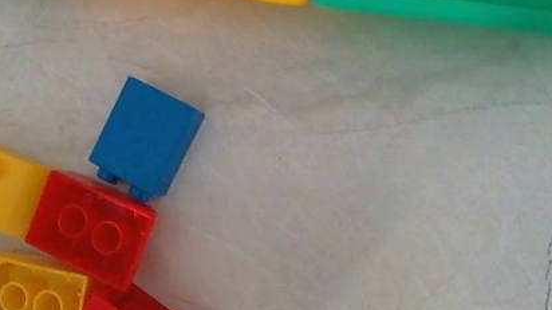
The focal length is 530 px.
**With fingers that open to 1.4 centimetres, is the blue lego at (150, 126) too wide for the gripper to close around it?**
yes

**As seen in the frame, should the red lego at (86, 223) be carried up or down to reach the blue lego at (150, 126)?**
up

**Which lateral direction should the blue lego at (150, 126) be displaced in so that it is horizontally centred in the frame, the camera remaining stationary?**
right

